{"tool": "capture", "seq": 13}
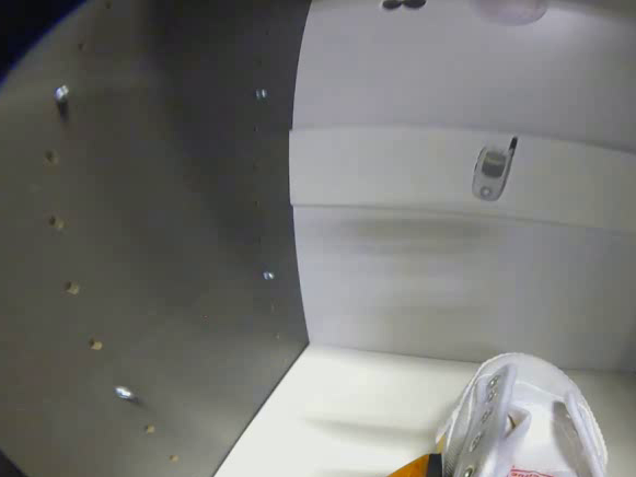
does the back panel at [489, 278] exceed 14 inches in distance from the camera no
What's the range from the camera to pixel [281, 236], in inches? 12.0
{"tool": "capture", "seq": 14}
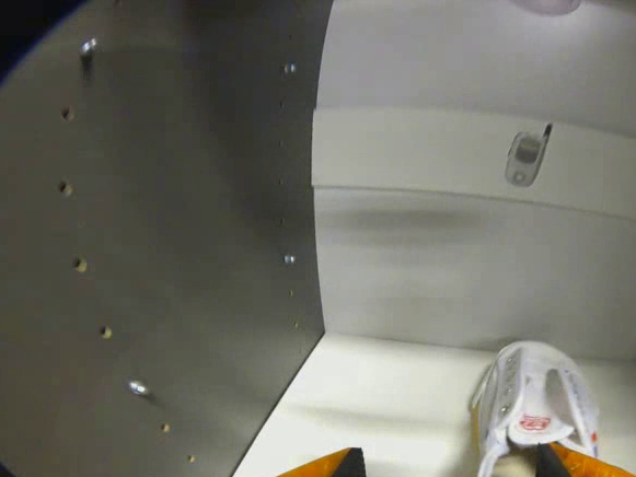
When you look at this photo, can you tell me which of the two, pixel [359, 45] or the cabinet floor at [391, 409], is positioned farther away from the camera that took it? pixel [359, 45]
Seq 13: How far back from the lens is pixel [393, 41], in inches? 9.6
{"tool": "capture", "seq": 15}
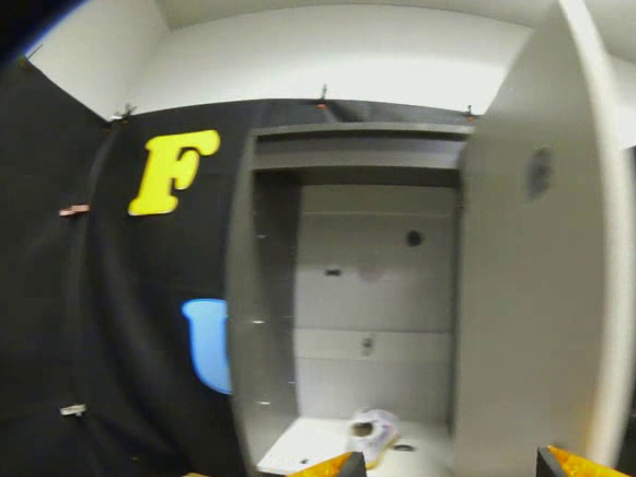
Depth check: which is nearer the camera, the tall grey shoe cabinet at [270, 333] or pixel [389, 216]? tall grey shoe cabinet at [270, 333]
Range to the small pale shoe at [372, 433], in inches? 22.7
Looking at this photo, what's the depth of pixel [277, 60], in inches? 50.5
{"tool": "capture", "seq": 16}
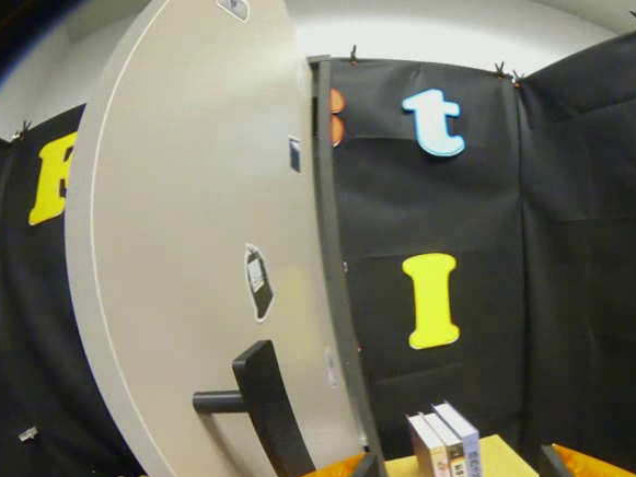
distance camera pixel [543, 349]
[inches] 34.3
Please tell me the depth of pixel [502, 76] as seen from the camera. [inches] 40.4
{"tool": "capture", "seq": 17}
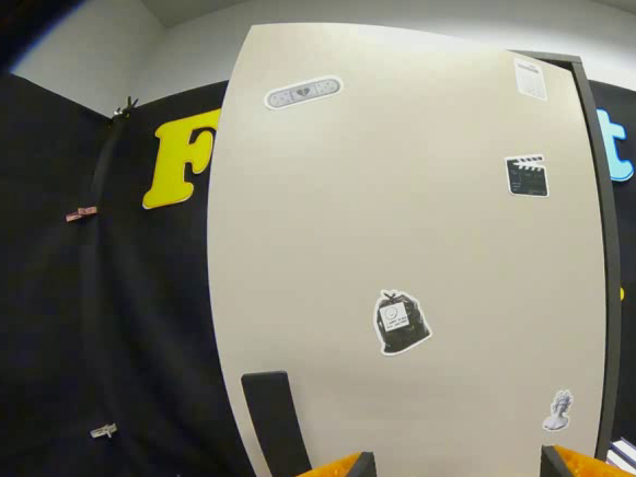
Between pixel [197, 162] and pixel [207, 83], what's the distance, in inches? 15.7
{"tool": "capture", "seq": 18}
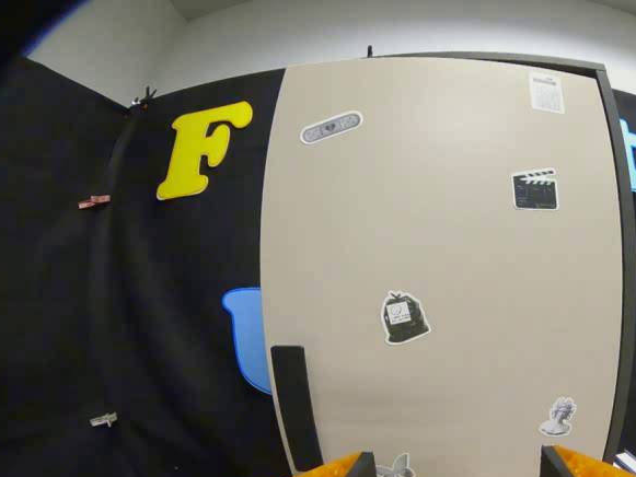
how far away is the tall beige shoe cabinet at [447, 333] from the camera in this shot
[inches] 11.6
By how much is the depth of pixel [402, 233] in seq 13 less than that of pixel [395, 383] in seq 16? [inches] 26.6
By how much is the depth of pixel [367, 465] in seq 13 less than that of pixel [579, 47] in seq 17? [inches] 25.9
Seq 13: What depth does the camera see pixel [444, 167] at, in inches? 10.0
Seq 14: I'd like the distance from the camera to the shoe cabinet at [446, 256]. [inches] 10.7
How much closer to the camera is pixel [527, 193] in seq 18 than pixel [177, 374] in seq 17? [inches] 21.2
